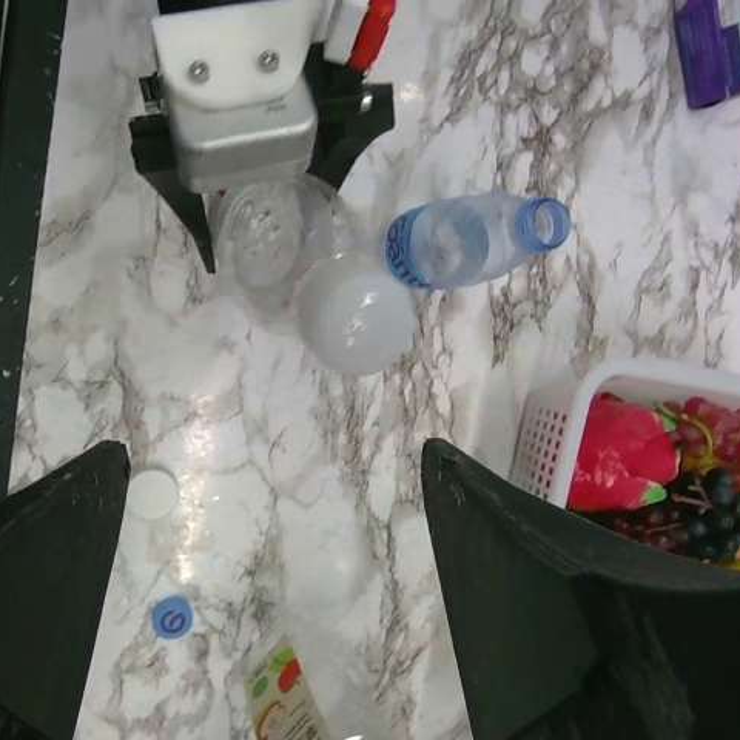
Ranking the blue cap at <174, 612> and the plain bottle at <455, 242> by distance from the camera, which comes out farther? blue cap
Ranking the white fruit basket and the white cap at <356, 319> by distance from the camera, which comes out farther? white fruit basket
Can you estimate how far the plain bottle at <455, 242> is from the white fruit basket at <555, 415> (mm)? 183
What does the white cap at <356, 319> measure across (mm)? 35
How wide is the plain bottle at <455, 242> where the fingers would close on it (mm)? 55
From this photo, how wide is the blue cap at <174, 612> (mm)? 31
